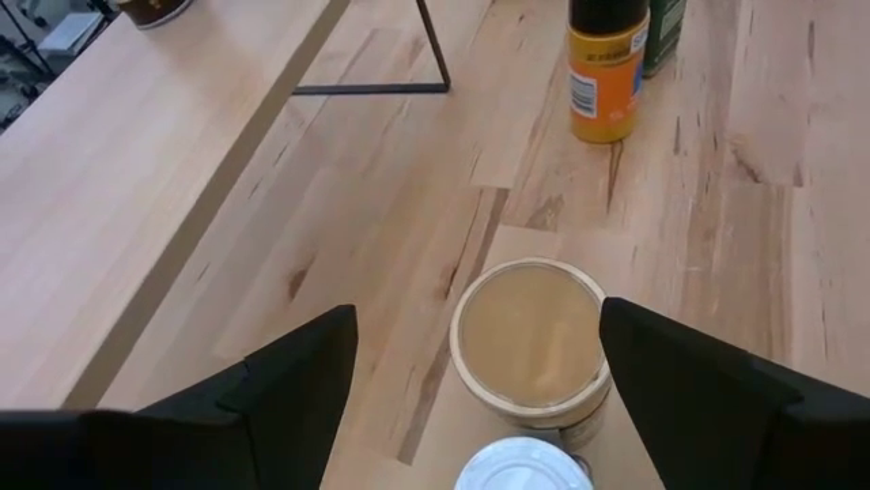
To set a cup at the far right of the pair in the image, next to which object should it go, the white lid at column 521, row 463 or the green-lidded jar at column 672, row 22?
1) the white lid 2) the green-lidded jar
2) the green-lidded jar
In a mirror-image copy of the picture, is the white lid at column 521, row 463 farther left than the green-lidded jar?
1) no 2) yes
1) no
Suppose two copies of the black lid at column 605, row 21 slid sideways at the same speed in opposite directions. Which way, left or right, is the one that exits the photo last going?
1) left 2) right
1) left
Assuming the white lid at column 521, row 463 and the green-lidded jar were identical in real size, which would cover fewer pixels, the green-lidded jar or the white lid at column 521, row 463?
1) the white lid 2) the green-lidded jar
2) the green-lidded jar
